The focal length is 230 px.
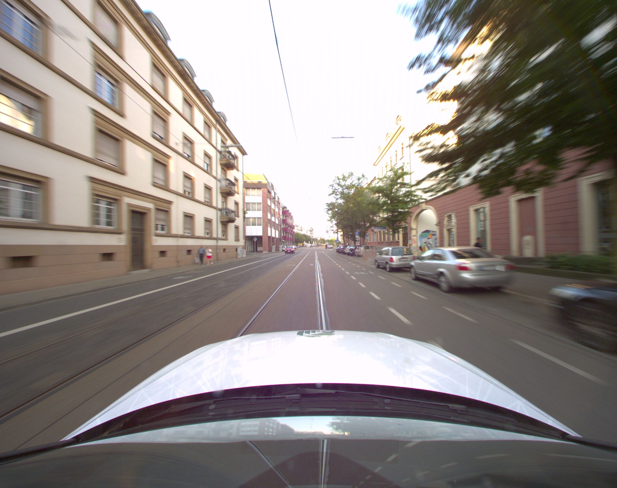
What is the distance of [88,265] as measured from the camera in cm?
1060

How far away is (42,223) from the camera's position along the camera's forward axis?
8.98 meters

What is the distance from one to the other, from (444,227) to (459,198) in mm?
2892

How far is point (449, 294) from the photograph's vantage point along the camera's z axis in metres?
7.00

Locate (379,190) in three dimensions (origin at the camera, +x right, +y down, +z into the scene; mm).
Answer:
(4928, -3807, 16976)

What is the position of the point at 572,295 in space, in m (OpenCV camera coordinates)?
(4.29, 0.87, 3.82)

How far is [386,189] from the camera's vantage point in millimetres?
16726

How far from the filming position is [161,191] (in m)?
15.8

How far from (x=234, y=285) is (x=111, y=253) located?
7.94m

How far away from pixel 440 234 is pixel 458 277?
1488cm

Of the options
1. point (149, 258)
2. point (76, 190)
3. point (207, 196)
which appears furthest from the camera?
point (207, 196)

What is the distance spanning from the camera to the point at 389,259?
12793 millimetres

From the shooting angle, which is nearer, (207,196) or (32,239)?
(32,239)

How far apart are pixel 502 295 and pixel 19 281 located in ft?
51.5

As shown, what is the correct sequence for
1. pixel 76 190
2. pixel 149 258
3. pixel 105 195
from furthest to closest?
1. pixel 149 258
2. pixel 105 195
3. pixel 76 190

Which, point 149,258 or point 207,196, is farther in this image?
point 207,196

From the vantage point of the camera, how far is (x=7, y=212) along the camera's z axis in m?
8.34

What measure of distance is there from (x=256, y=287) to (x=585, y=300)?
7.99m

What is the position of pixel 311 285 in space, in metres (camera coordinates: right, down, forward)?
(-0.03, 1.59, 8.72)

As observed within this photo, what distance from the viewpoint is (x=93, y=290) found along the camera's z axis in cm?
879

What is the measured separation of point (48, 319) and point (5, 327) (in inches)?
23.1

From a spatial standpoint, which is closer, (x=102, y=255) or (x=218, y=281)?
(x=218, y=281)

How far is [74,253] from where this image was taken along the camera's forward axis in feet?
32.8
